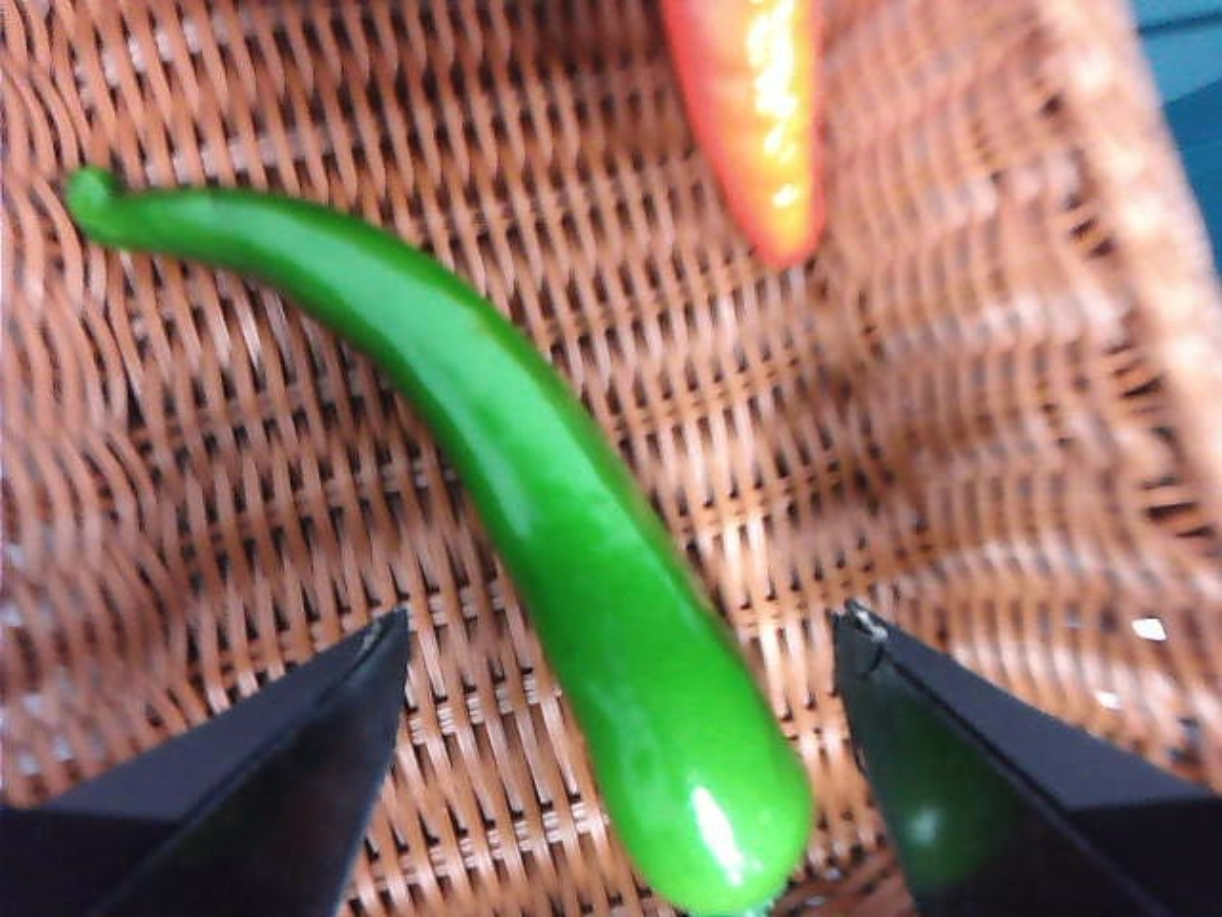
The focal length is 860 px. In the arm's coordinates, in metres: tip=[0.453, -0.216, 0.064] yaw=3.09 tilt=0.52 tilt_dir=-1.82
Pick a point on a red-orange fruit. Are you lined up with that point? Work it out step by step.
Red-orange fruit: pixel (753, 113)
Where the gripper would land: (621, 633)
Gap right in the image ≈ 0.024 m
Gap up in the image ≈ 0.090 m
Image right, in the arm's axes = (cos(yaw), sin(yaw)) = (cos(3.09), sin(3.09)) = (-0.999, 0.052)
Image up, in the arm's axes = (-sin(yaw), cos(yaw)) = (-0.052, -0.999)
Move = gap right · image right + gap up · image up = 0.024 · (-0.999, 0.052) + 0.090 · (-0.052, -0.999) = (-0.029, -0.089) m
Target = tip + move = (0.453, -0.216) + (-0.029, -0.089) = (0.424, -0.305) m
Distance to move = √((-0.029)² + (-0.089)²) = 0.094 m
Lined up (within 0.02 m)? 0.094 ≥ 0.02, so no
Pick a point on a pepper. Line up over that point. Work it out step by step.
Pepper: pixel (552, 518)
Where the gripper would land: (621, 633)
Gap right in the image ≈ -0.011 m
Gap up in the image ≈ 0.018 m
Image right, in the arm's axes = (cos(yaw), sin(yaw)) = (cos(3.09), sin(3.09)) = (-0.999, 0.052)
Image up, in the arm's axes = (-sin(yaw), cos(yaw)) = (-0.052, -0.999)
Move = gap right · image right + gap up · image up = -0.011 · (-0.999, 0.052) + 0.018 · (-0.052, -0.999) = (0.010, -0.019) m
Target = tip + move = (0.453, -0.216) + (0.010, -0.019) = (0.463, -0.235) m
Distance to move = √(0.010² + (-0.019)²) = 0.021 m
Lined up before moving (within 0.02 m)? 0.021 ≥ 0.02, so no
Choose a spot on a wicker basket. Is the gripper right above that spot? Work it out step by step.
Wicker basket: pixel (231, 495)
Where the gripper would land: (621, 633)
Gap right in the image ≈ -0.071 m
Gap up in the image ≈ 0.025 m
Image right, in the arm's axes = (cos(yaw), sin(yaw)) = (cos(3.09), sin(3.09)) = (-0.999, 0.052)
Image up, in the arm's axes = (-sin(yaw), cos(yaw)) = (-0.052, -0.999)
Move = gap right · image right + gap up · image up = -0.071 · (-0.999, 0.052) + 0.025 · (-0.052, -0.999) = (0.070, -0.029) m
Target = tip + move = (0.453, -0.216) + (0.070, -0.029) = (0.523, -0.245) m
Distance to move = √(0.070² + (-0.029)²) = 0.076 m
Lined up (within 0.02 m)? 0.076 ≥ 0.02, so no
